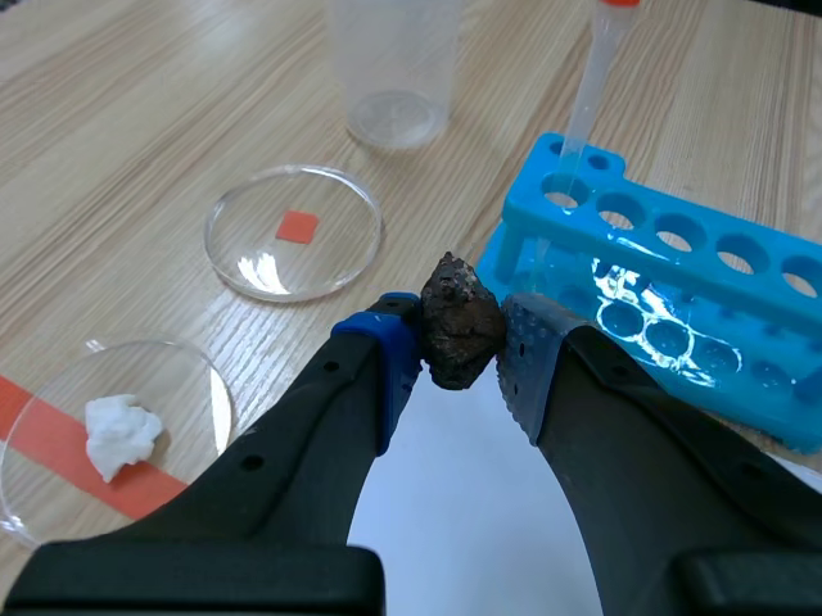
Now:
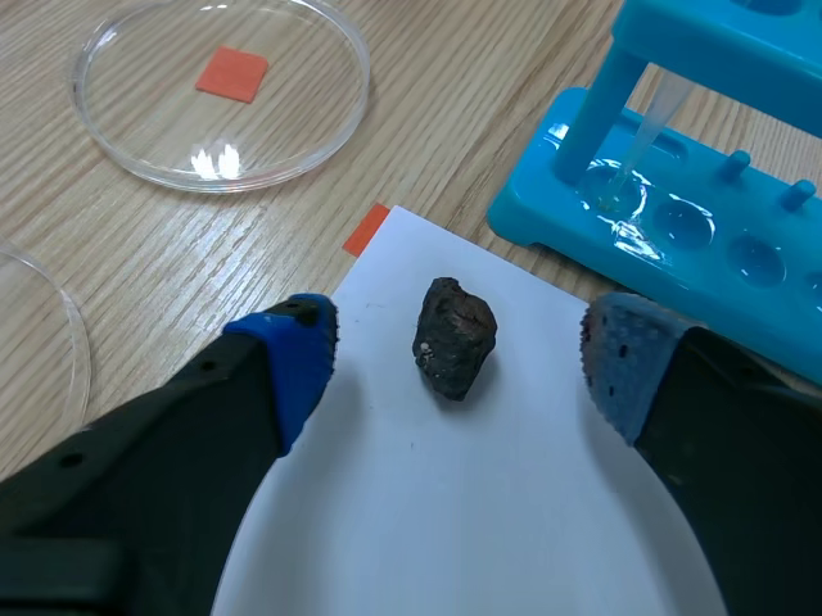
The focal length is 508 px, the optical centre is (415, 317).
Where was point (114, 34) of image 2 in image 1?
[223, 206]
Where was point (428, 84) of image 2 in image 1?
[418, 221]
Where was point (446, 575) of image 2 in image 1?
[441, 511]
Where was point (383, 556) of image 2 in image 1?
[404, 502]
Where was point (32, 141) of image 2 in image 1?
[184, 278]
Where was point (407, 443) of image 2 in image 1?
[415, 439]
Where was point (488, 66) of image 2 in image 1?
[456, 206]
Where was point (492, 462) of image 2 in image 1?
[465, 448]
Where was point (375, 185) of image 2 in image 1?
[388, 289]
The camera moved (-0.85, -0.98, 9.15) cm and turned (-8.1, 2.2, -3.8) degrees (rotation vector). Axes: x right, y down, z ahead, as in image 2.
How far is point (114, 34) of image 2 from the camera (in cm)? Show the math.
Same point in image 1: (223, 206)
Lens distortion: small
With the camera's turn undone = (223, 206) rotated by (8.1, -2.2, 3.8) degrees = (202, 111)
Parallax in x = 202 - 114 = 88 px
Pixels from centre = 202 - 415 = -213 px
Depth = (focal length * move right - pixels from centre * move ahead) / parallax = (508 * (-0.85) - (-213) * 9.15) / 88 = (-431.8 - (-1948.95)) / 88 = 1517.15 / 88 = 17.2 cm
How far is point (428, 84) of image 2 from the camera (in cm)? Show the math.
Same point in image 1: (418, 221)
Lens distortion: small
With the camera's turn undone = (418, 221) rotated by (8.1, -2.2, 3.8) degrees = (407, 144)
Parallax in y = 144 - 84 = 60 px
Pixels from centre = 144 - 317 = -173 px
Depth = (focal length * move down - pixels from centre * move ahead) / parallax = (508 * (-0.98) - (-173) * 9.15) / 60 = (-497.84 - (-1582.95)) / 60 = 1085.11 / 60 = 18.1 cm
